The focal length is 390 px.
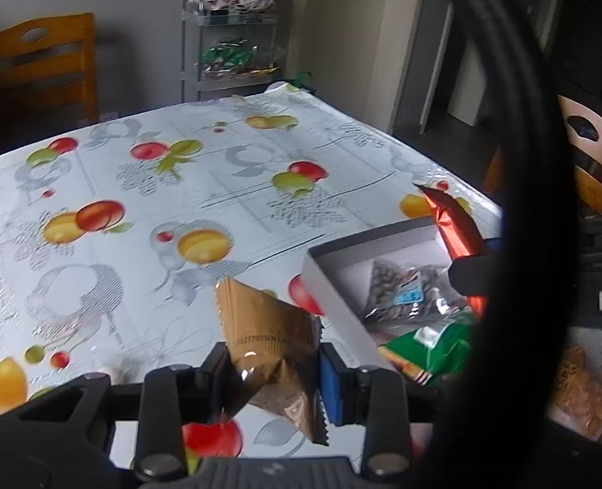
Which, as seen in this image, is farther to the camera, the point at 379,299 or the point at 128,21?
the point at 128,21

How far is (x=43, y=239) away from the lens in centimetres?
35.8

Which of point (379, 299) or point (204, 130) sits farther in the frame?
point (204, 130)

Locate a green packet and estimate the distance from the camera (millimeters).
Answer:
(431,349), 251 millimeters

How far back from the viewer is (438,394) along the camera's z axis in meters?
0.092

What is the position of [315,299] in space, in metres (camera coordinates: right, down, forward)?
(0.013, 0.050, 0.344)

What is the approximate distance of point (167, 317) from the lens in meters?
0.314

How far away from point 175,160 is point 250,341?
43.4 centimetres

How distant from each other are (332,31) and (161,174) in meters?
1.866

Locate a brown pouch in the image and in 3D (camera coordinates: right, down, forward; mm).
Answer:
(270, 338), at (-11, 34, 135)

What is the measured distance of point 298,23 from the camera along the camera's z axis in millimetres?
1597

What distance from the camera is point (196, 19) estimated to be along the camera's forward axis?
1.162 metres

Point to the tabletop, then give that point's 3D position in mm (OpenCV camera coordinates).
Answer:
[109, 245], at (-200, 0, 369)

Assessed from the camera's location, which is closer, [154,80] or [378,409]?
[378,409]

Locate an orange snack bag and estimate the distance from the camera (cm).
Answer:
(582,385), 25.5 cm

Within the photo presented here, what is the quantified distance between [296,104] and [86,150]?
0.384m

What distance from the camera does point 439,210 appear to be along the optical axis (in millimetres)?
190

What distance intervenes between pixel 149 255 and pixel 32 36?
1149 millimetres

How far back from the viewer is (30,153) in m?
0.489

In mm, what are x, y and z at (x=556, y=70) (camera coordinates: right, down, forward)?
(2592, -1754, 2952)

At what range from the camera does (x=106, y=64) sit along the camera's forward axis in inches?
46.98
